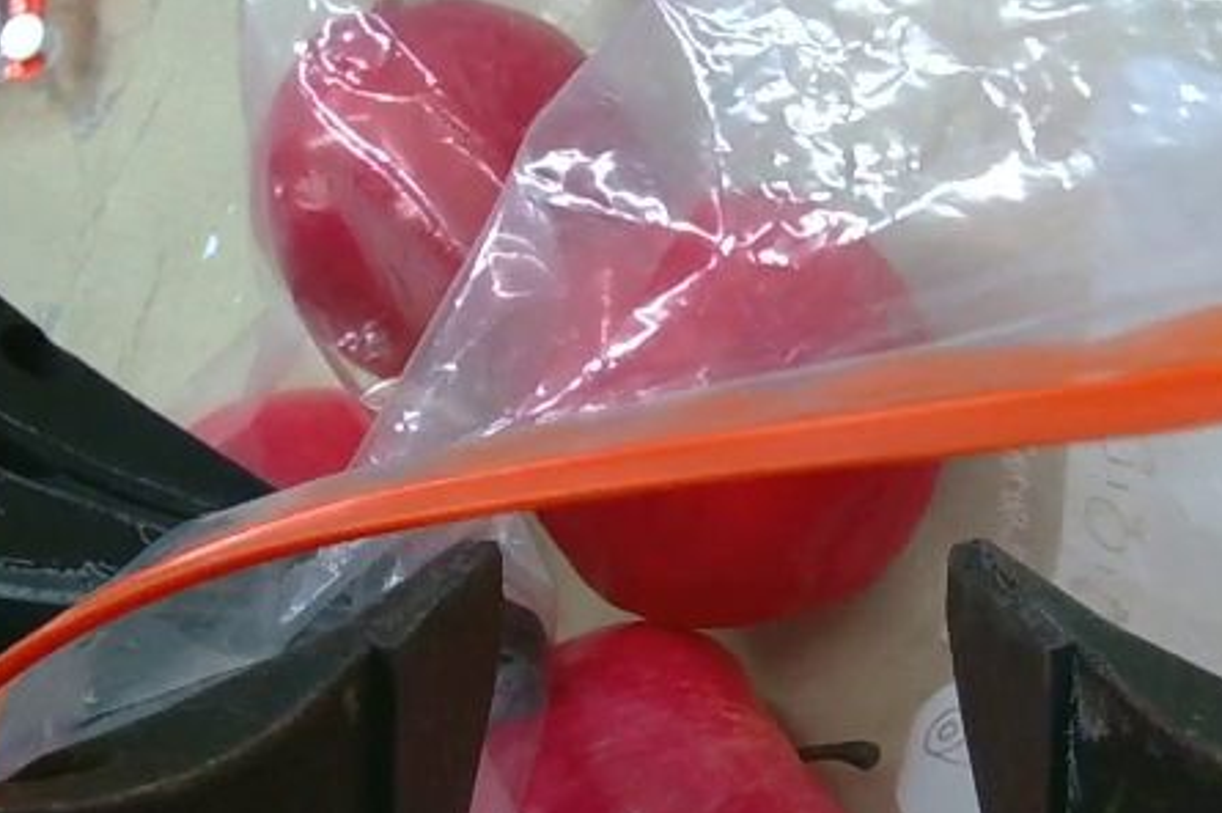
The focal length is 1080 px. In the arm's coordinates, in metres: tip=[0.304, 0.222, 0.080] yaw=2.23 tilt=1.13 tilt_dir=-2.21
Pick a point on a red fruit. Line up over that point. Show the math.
Red fruit: at (410, 102)
Spot straight below the gripper: (752, 566)
Error right in the picture ≈ -0.055 m
Error up in the picture ≈ 0.078 m
Picture right, in the arm's axes = (cos(yaw), sin(yaw)) = (cos(2.23), sin(2.23)) = (-0.612, 0.790)
Picture up, in the arm's axes = (-sin(yaw), cos(yaw)) = (-0.790, -0.612)
Move = error right × picture right + error up × picture up = -0.055 × (-0.612, 0.790) + 0.078 × (-0.790, -0.612) = (-0.028, -0.091) m
New position = tip + move = (0.304, 0.222) + (-0.028, -0.091) = (0.276, 0.131) m
Length of the move = √((-0.028)² + (-0.091)²) = 0.095 m
Lined up already (within 0.02 m)? 0.095 ≥ 0.02, so no
